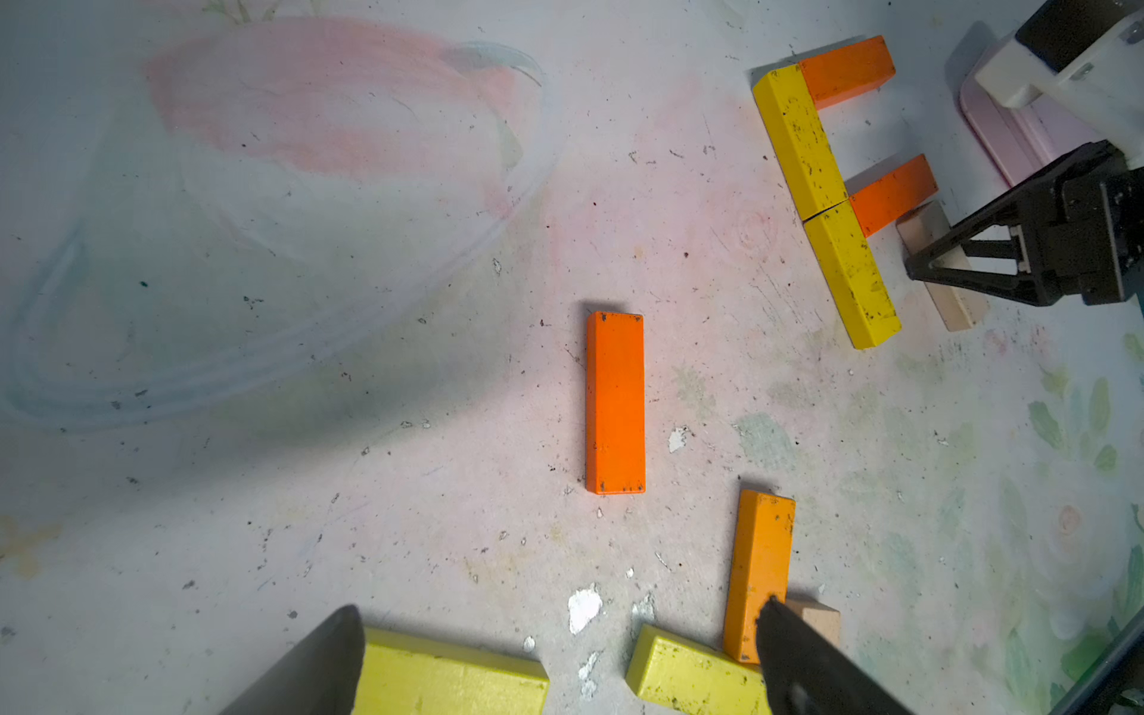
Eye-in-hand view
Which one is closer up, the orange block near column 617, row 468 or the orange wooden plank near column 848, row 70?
The orange block
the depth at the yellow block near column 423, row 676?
6.8 inches
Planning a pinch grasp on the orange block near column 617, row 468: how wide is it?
1.2 inches
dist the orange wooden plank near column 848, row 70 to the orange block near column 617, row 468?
11.7 inches
